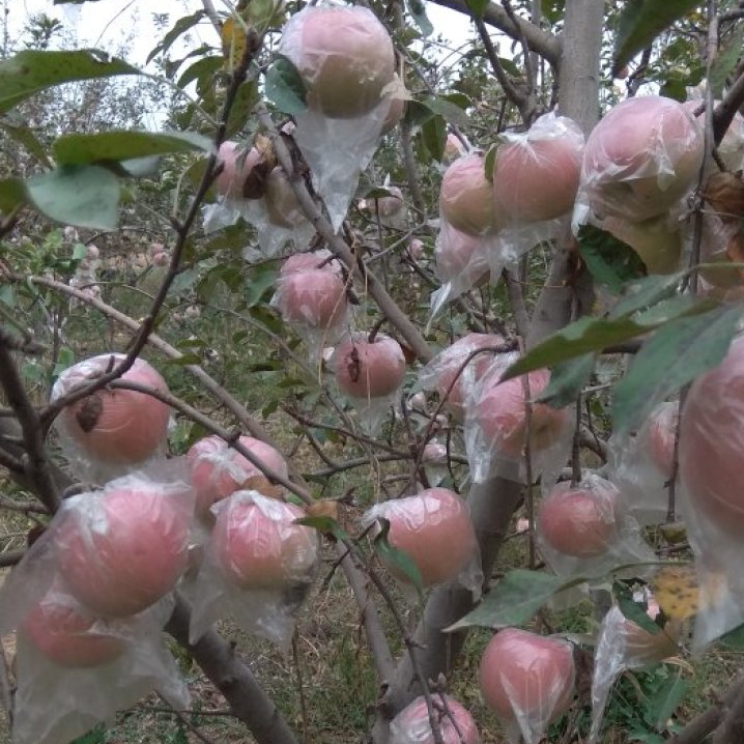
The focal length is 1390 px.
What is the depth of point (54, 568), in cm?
78.4
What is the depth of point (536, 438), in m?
0.925
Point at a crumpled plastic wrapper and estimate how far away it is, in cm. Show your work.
Pixel: (366, 103)
Endpoints: (336, 229), (342, 5)
Apparent size = √((342 - 336)² + (229 - 5)²) = 224 px
True size ≈ 14.1 cm
Depth = focal length × true size / apparent size = 1390 × 14.1 / 224 = 87.5 cm
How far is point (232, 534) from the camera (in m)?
0.865
